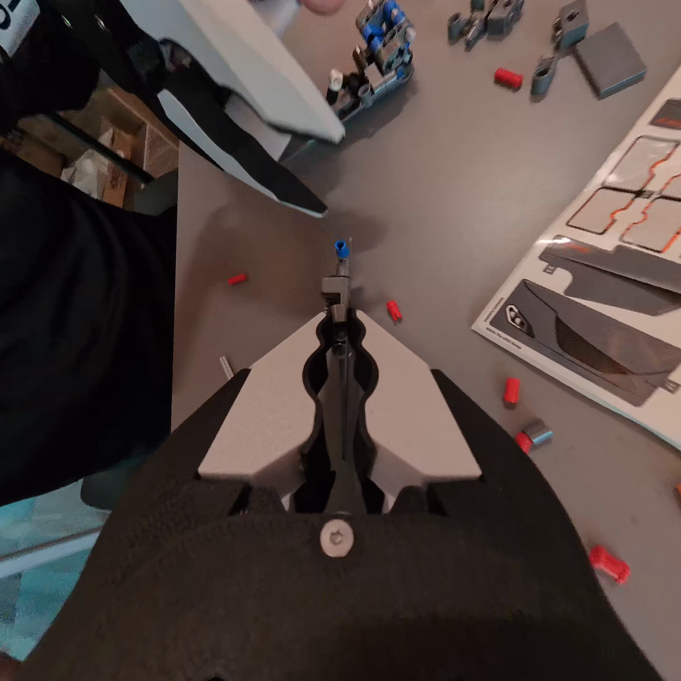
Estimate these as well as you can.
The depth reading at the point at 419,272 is 0.15 meters.
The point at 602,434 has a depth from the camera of 0.11 meters.
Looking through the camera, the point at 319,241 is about 0.19 meters away.
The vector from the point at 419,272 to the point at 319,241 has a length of 0.07 meters.
